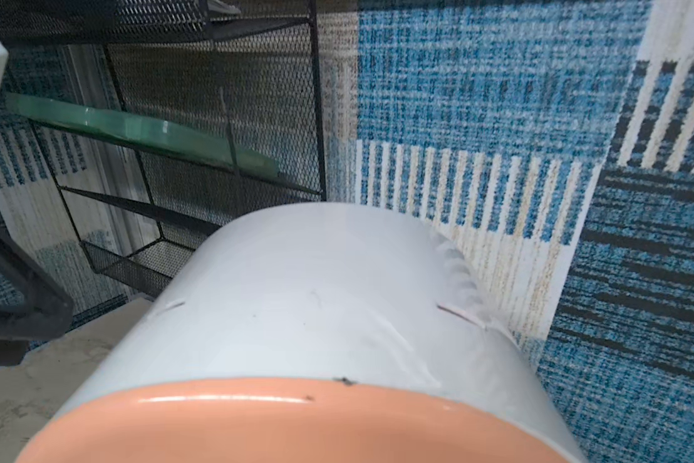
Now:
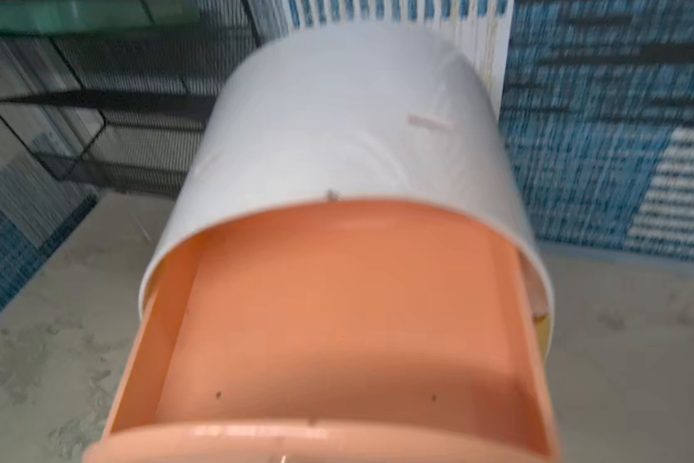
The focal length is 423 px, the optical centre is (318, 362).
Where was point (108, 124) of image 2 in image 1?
[163, 239]
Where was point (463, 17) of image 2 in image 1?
[526, 237]
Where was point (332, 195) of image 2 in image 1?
moved
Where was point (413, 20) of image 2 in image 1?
[476, 229]
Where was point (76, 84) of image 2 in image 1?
[147, 199]
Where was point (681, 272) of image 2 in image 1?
out of view
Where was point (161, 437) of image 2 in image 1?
moved
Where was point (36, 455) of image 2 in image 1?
out of view
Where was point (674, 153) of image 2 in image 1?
out of view
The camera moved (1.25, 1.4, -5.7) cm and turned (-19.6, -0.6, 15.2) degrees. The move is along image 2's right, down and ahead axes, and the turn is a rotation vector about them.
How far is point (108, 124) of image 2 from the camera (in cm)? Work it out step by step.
Same point in image 1: (163, 239)
Lens distortion: small, but non-square pixels can throw off triangulation
Depth by eye ≈ 62.9 cm
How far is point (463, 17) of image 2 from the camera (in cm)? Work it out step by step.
Same point in image 1: (526, 237)
Lens distortion: small, but non-square pixels can throw off triangulation
Depth by eye ≈ 36.4 cm
